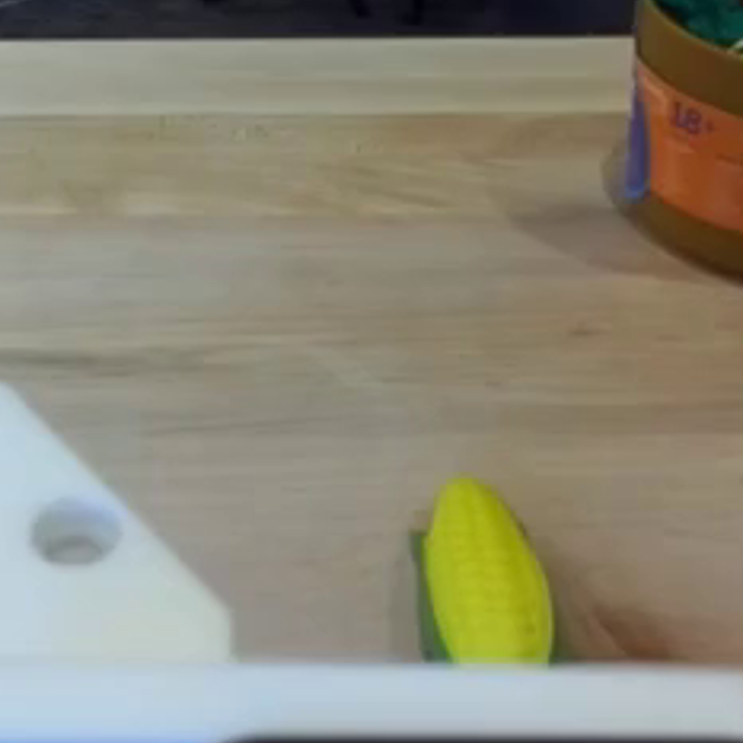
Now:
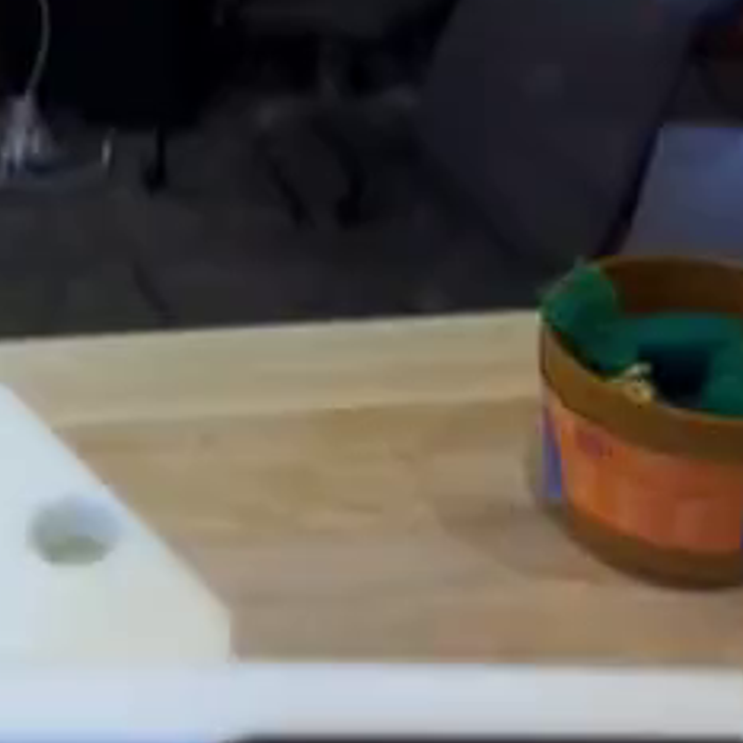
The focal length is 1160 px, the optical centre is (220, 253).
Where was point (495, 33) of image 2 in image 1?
out of view
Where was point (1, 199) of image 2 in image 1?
[52, 4]
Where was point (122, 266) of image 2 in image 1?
hidden
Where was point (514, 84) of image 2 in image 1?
out of view
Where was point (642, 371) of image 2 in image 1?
out of view
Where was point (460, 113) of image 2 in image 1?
out of view
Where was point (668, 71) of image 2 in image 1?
out of view
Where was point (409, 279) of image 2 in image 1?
hidden
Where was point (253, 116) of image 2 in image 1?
out of view
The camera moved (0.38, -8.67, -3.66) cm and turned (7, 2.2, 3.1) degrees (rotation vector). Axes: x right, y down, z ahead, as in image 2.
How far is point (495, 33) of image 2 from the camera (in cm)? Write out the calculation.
Same point in image 1: out of view, so can't triangulate
Depth by eye ≈ 153.0 cm
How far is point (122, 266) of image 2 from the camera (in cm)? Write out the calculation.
Same point in image 1: hidden, so can't triangulate
Depth by eye ≈ 258.6 cm
